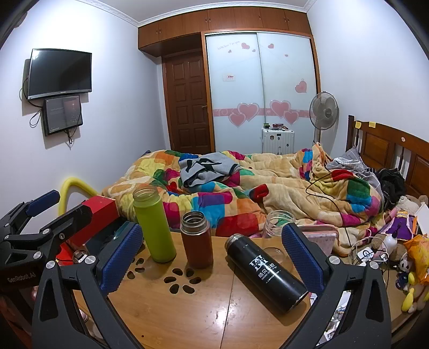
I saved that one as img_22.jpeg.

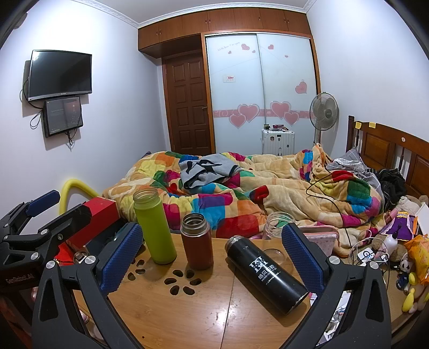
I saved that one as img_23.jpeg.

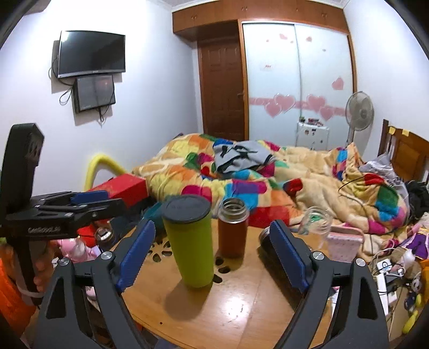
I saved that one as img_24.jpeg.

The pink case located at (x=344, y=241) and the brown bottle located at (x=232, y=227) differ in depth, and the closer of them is the brown bottle.
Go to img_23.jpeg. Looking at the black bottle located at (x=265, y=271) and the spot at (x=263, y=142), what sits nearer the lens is the black bottle located at (x=265, y=271).
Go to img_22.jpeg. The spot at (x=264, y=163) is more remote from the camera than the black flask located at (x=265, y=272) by 0.8m.
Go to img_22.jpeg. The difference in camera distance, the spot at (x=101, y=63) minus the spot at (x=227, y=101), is -0.8m.
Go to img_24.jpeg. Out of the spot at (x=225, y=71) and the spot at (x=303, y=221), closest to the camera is the spot at (x=303, y=221).
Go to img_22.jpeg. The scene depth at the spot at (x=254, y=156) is 1.3m.
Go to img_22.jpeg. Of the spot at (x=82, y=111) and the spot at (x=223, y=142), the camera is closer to the spot at (x=82, y=111).
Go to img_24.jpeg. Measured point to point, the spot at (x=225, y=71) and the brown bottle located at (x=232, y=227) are 2.8m apart.
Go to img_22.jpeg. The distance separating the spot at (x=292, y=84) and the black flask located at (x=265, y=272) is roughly 2.3m.
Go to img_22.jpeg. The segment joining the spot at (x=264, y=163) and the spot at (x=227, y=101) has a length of 1.3m.
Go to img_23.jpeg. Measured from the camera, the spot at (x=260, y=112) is 2.0m away.
